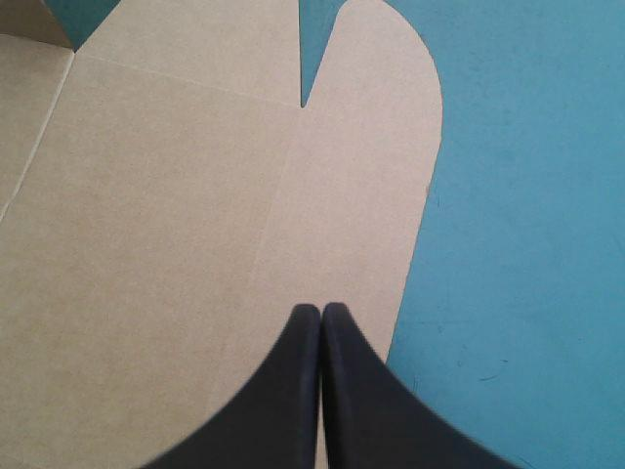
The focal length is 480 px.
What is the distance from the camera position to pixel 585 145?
33.2cm

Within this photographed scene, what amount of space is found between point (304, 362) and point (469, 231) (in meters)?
0.26

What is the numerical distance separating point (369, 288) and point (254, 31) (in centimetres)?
21.0

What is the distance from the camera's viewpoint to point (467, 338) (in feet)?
1.01

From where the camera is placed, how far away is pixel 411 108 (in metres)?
0.34

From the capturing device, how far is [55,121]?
358mm

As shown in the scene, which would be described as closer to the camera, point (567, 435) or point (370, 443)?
point (370, 443)

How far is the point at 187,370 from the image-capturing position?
12.32 inches

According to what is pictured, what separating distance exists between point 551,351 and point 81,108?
36.3 cm

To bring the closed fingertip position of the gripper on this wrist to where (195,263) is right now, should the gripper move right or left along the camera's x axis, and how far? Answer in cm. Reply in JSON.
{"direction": "left", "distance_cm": 8.0}

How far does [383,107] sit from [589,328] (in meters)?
0.20

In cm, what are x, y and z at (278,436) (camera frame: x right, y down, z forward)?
(-0.4, 3.1, 6.6)

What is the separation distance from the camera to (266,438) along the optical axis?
6.6 cm

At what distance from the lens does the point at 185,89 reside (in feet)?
1.18

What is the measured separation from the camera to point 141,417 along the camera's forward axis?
308 millimetres

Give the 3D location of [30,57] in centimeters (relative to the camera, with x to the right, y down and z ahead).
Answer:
(-21.4, -11.8, 37.2)

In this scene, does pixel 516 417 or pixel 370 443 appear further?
pixel 516 417

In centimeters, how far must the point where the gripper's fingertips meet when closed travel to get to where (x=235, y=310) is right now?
20.7

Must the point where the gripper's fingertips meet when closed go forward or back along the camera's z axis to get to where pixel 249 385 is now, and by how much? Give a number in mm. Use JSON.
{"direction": "back", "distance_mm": 40}

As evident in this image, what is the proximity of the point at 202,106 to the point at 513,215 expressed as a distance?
0.23 meters

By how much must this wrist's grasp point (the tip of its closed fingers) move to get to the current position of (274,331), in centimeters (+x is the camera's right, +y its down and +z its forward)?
(-2.5, 4.6, 19.3)

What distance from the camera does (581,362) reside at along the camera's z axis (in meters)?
0.30

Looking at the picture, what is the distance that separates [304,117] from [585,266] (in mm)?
212

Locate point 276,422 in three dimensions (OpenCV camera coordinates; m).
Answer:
(-0.005, 0.031, 0.070)

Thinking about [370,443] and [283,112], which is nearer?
[370,443]
